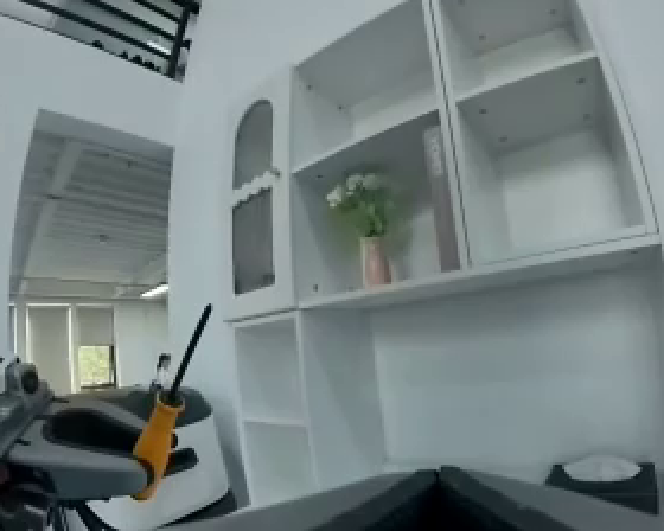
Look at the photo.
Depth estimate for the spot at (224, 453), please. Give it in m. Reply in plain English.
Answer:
About 1.372 m from the camera.
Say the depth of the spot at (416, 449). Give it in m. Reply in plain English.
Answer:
The spot at (416, 449) sits about 0.813 m away.
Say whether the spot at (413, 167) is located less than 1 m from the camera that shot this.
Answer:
yep
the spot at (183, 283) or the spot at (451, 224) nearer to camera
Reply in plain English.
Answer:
The spot at (451, 224), by the look of it.
